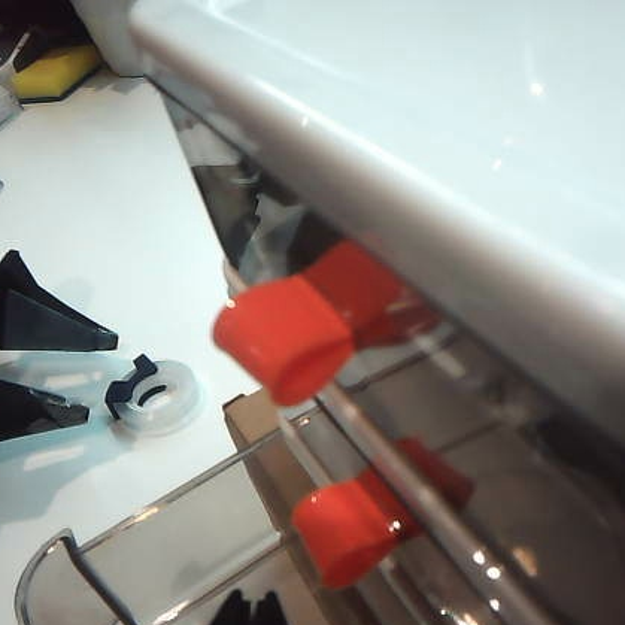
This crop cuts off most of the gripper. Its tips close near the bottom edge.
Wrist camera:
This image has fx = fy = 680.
approach-axis distance from fingertips to the tape at (158, 396) (inches) = 10.6
the tape at (158, 396) horizontal side vs hand = left
